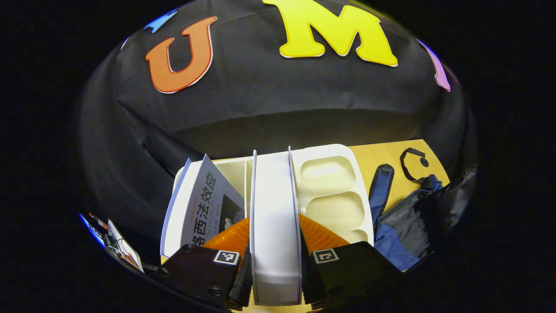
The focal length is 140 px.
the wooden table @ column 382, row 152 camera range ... 40 cm
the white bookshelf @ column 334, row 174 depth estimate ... 21 cm
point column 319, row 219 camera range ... 17 cm
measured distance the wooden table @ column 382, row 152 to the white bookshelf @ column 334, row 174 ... 36 cm
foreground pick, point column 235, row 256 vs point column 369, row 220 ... point column 235, row 256
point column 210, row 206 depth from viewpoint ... 14 cm
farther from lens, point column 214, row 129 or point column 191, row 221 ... point column 214, row 129
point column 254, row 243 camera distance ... 9 cm
